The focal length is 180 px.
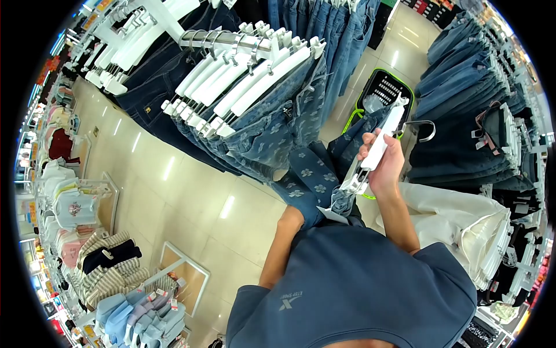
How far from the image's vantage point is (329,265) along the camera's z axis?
0.285 m

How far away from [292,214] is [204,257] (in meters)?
1.559

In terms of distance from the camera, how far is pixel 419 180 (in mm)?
1203

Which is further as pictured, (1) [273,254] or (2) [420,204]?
(2) [420,204]

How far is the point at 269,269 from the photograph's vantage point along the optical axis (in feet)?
1.400

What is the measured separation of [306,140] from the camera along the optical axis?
1.110 m

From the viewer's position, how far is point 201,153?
0.552 metres

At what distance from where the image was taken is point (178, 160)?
1575 mm

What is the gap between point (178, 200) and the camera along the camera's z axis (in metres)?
1.611

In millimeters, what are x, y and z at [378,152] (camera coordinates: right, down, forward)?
(168, -64, 293)

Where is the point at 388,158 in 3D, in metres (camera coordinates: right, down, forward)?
(0.180, -0.050, 0.275)

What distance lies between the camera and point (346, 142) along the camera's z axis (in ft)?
1.993

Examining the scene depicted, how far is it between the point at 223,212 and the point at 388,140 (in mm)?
1515

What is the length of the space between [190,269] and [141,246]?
915 mm

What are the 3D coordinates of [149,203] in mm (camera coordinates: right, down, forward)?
(-1646, 200, 1654)

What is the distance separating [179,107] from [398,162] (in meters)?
0.432

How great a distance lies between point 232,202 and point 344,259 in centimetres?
133.7

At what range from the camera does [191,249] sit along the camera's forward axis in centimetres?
156.4

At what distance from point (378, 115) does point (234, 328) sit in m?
0.612
